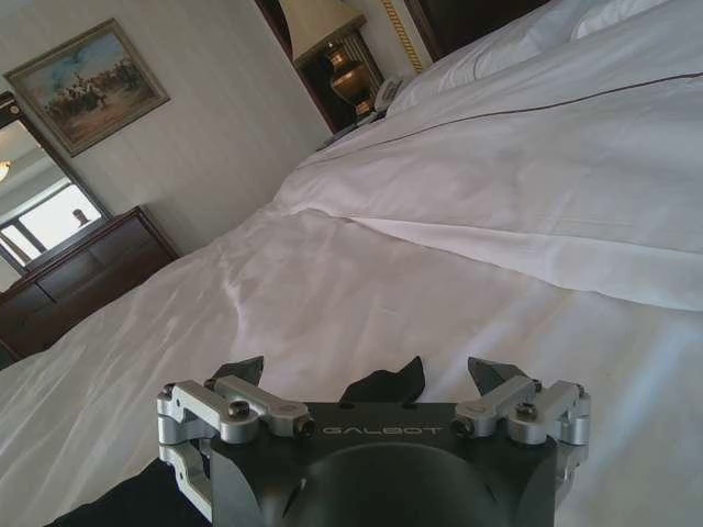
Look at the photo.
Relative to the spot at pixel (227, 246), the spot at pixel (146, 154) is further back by 1.84 metres.
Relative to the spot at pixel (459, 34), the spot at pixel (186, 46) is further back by 1.36 metres.
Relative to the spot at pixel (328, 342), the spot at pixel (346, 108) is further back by 2.94 metres.
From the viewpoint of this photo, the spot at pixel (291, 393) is 0.37 metres away.
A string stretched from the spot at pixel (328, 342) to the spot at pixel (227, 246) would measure 0.89 metres.
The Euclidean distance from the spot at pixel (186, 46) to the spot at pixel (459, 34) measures 2.19 metres.
